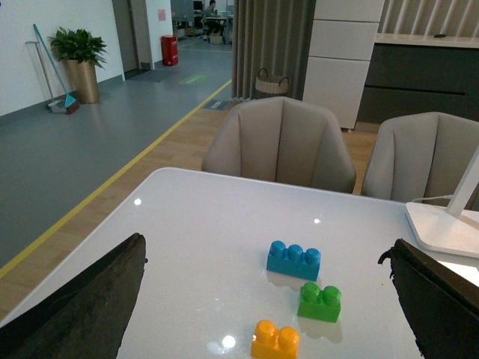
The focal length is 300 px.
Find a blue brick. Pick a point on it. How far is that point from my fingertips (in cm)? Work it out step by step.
Where the fingertips would meet: at (264, 246), depth: about 10.2 cm
Blue brick: at (290, 261), depth: about 54.5 cm
Ahead = object depth - fingertip depth = 54.5 - 10.2 = 44.3 cm
Right of the fingertips: about 8.5 cm
Down from the fingertips: about 12.1 cm
Total distance = sqrt(ahead^2 + right^2 + down^2) = sqrt(44.3^2 + 8.5^2 + 12.1^2) = 46.7 cm
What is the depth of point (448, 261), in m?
0.626
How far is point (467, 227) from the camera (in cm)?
69.2
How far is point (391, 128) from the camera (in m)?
0.885
